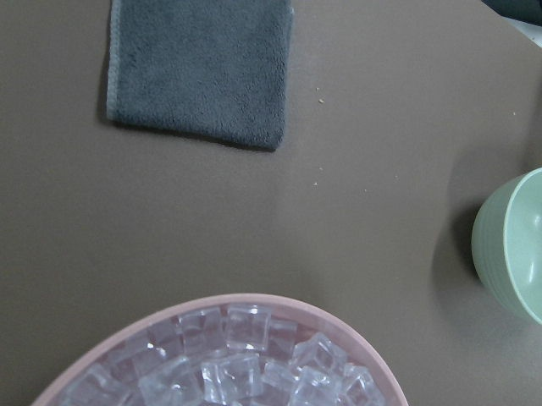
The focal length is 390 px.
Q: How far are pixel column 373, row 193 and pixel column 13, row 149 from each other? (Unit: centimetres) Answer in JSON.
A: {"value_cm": 25.7}
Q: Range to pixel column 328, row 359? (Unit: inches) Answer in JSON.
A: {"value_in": 8.2}
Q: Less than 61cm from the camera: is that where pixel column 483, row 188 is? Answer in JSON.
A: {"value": true}
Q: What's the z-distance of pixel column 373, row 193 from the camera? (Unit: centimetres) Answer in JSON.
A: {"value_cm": 32.6}
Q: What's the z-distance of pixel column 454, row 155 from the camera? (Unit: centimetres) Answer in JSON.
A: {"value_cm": 36.5}
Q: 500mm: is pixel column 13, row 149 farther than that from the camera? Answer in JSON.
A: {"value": false}
